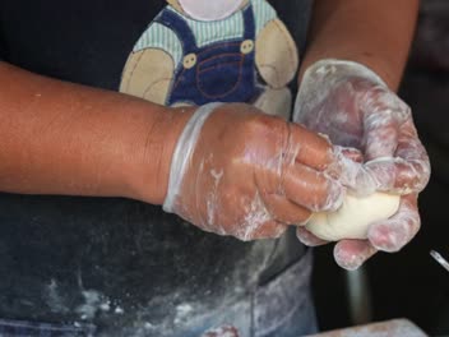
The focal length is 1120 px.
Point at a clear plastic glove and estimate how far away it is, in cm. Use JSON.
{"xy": [380, 147], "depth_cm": 86.8}
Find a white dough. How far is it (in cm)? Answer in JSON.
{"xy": [353, 217], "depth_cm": 86.1}
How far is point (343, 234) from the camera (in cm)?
87.3
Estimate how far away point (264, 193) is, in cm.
80.3
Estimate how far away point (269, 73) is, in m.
0.984
